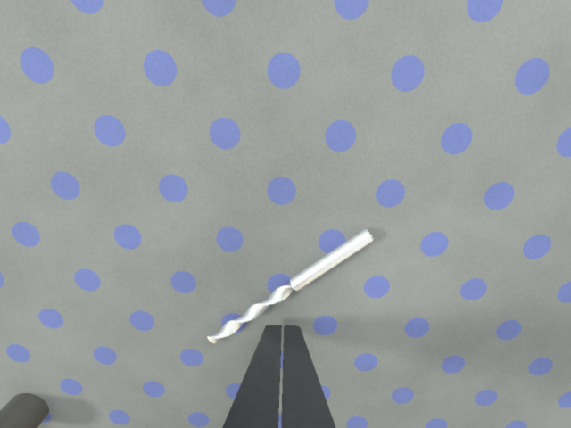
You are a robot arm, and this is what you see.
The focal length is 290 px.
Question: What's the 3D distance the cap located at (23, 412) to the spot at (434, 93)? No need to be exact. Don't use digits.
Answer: One hundred eighty-six millimetres.

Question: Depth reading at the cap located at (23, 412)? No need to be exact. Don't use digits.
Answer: One hundred fourteen millimetres.

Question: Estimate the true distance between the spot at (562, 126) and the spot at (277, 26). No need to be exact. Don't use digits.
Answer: Eighty-six millimetres.

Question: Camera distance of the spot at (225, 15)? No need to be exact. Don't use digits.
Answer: Seventy-five millimetres.

